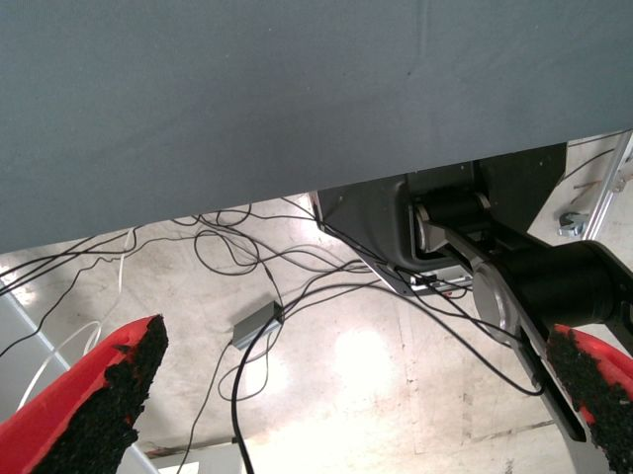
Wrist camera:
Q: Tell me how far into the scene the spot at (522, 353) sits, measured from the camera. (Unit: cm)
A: 52.4 centimeters
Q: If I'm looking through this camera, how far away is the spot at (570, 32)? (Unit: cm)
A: 23.6 centimeters
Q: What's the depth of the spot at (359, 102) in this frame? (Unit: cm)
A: 24.6 centimeters
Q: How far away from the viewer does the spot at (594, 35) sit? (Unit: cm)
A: 23.9 centimeters
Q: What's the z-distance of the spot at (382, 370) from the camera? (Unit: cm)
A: 193.5 centimeters
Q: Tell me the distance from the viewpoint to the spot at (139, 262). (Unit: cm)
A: 142.2 centimeters
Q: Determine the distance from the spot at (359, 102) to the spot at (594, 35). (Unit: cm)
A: 15.2 centimeters
